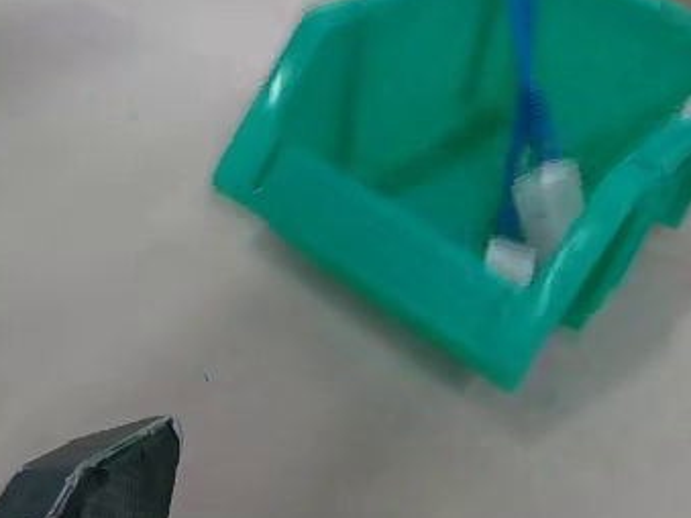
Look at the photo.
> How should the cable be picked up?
Gently, by the connector, without yanking.
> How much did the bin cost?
The photo can't show what the bin cost.
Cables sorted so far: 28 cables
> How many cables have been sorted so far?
28 cables
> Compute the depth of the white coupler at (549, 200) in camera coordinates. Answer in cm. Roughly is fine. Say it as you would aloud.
twenty-eight centimetres
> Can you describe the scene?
A green plastic bin sits on a pale, plain surface, holding blue cabling with white ends. A dark gripper finger shows at the lower left. The picture is somewhat blurry.
